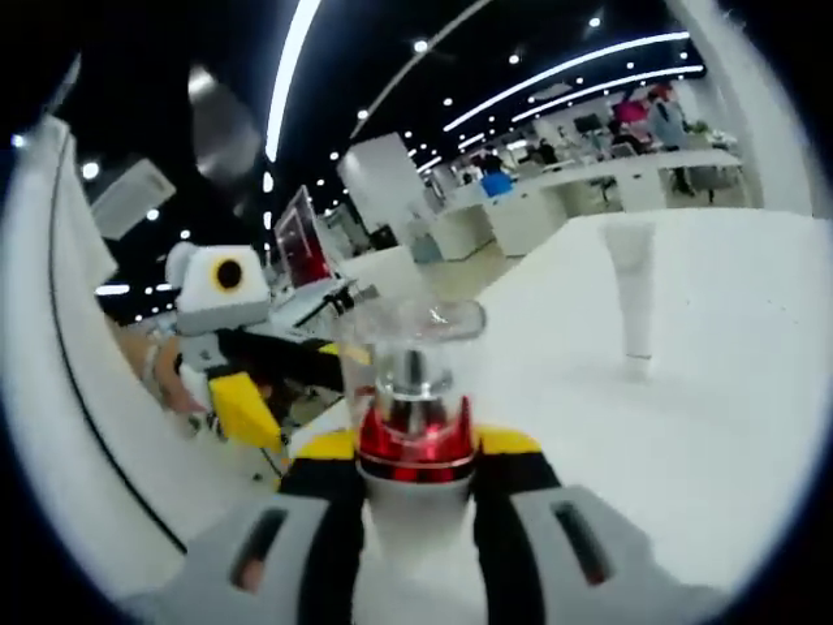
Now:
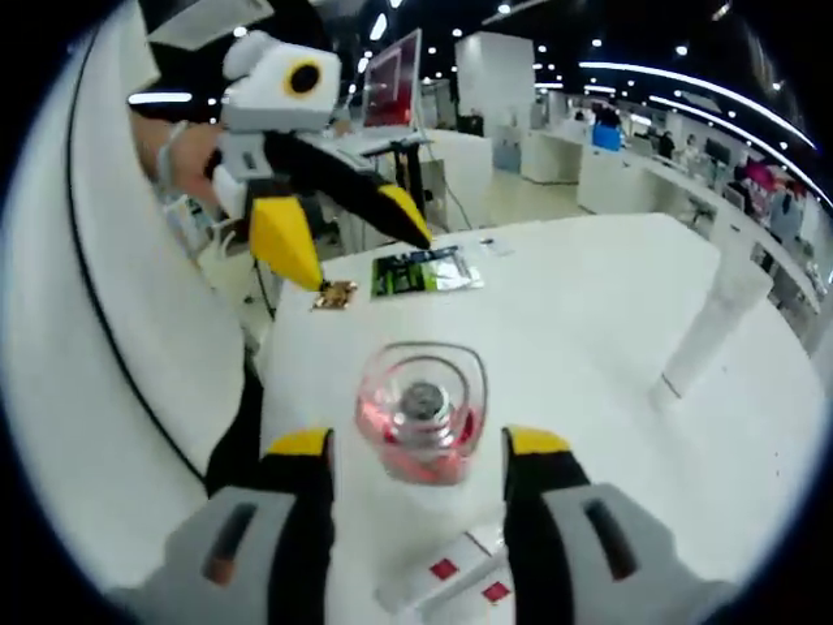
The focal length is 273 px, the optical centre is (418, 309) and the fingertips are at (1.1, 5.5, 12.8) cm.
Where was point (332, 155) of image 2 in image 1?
[278, 337]
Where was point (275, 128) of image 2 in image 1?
[224, 326]
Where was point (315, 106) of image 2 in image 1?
[247, 297]
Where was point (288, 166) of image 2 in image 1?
[244, 356]
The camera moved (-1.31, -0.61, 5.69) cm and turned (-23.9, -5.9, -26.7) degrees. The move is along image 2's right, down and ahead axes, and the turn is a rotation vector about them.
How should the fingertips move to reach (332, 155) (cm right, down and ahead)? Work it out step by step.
Same point in image 1: (278, 337)
Lens distortion: too large to triangulate
Estimated depth ≈ 15.3 cm
Right of the camera ≈ -5.7 cm
Down from the camera ≈ -10.2 cm
Offset = (right, down, depth) − fingertips = (-5.7, -10.2, 15.3) − (1.1, 5.5, 12.8) = (-6.8, -15.7, 2.5) cm
Between the fingers? no
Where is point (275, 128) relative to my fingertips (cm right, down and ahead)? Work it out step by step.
Same point in image 1: (224, 326)
Lens distortion: too large to triangulate
Estimated depth ≈ 13.3 cm
Right of the camera ≈ -9.5 cm
Down from the camera ≈ -12.1 cm
Offset = (right, down, depth) − fingertips = (-9.5, -12.1, 13.3) − (1.1, 5.5, 12.8) = (-10.6, -17.6, 0.5) cm
Between the fingers? no
